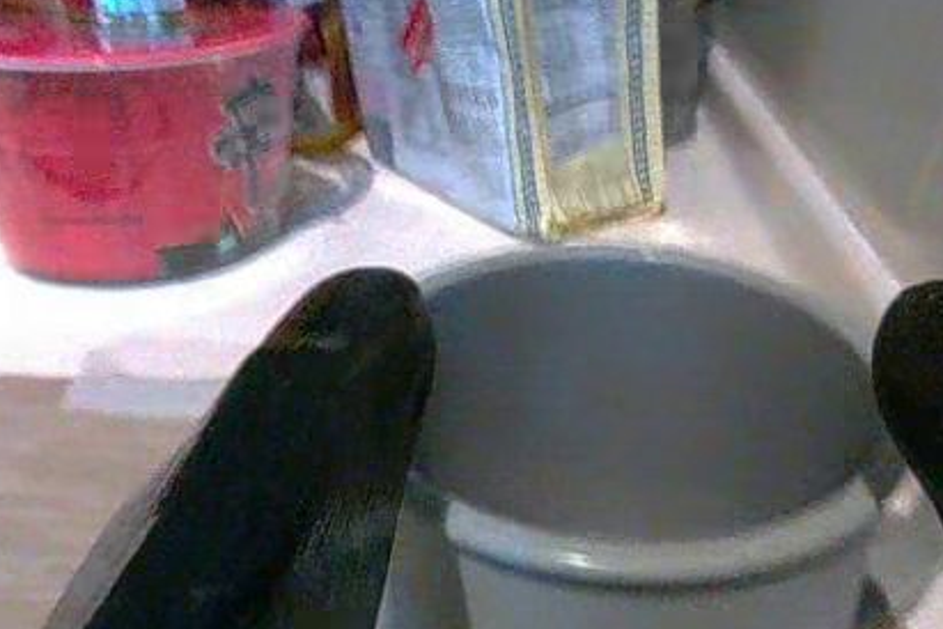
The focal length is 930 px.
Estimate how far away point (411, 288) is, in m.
0.103
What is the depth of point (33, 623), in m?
0.188
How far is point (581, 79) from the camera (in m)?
0.354
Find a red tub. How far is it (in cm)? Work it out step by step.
Location: (120, 161)
Edge pixels: (98, 281), (101, 40)
Size in the image = √((101 - 98)² + (281 - 40)²) = 241 px
Physical size ≈ 8.3 cm
Depth = focal length · physical size / size in the image = 930 · 8.3 / 241 = 32.0 cm
